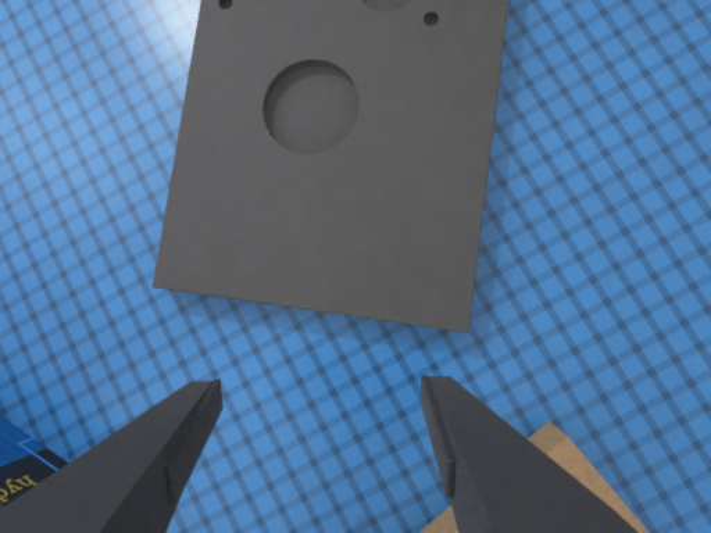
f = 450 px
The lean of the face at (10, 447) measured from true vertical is 0°.
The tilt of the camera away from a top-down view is 7°.
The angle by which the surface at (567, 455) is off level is 18°.
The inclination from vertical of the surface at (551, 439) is 1°.
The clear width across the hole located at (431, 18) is 0.7 centimetres.
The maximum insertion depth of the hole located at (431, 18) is 0.4 centimetres.
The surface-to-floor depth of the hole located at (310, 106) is 0.6 centimetres.
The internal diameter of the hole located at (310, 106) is 4.4 centimetres.
